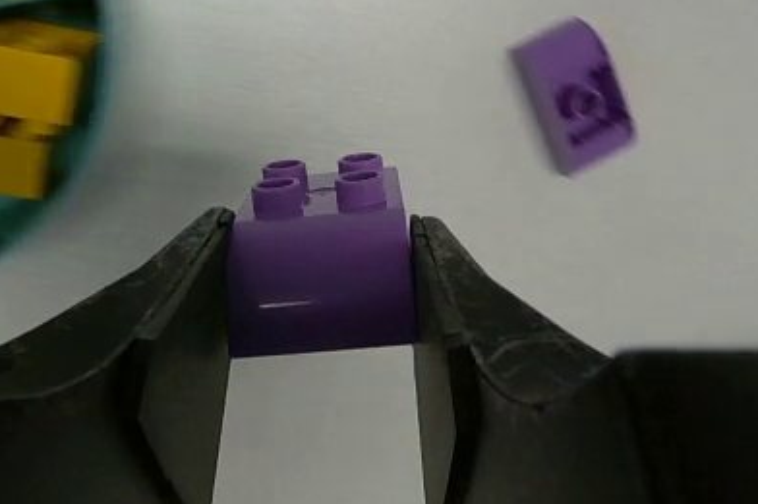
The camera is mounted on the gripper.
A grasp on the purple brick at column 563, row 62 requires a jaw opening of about 37 mm.
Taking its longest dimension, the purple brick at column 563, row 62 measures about 59 mm.
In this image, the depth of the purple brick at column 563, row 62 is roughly 314 mm.
